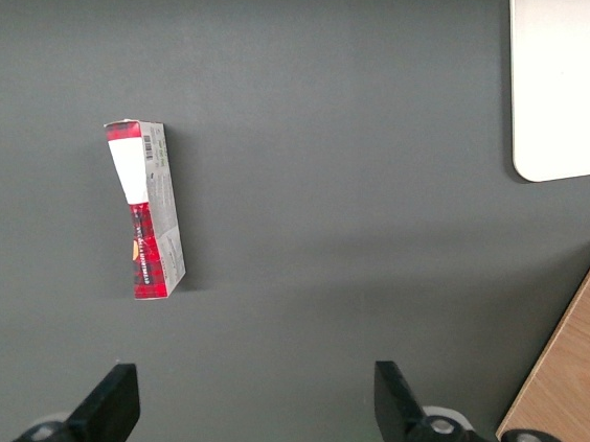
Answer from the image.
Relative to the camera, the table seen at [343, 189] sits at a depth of 56.5 cm.
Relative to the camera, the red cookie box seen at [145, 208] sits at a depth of 46.4 cm.
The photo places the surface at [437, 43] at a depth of 53.1 cm.
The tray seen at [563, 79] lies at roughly 53.8 cm from the camera.
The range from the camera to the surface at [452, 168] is 56.0 cm.
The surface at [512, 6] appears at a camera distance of 52.0 cm.
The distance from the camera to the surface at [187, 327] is 60.1 cm.
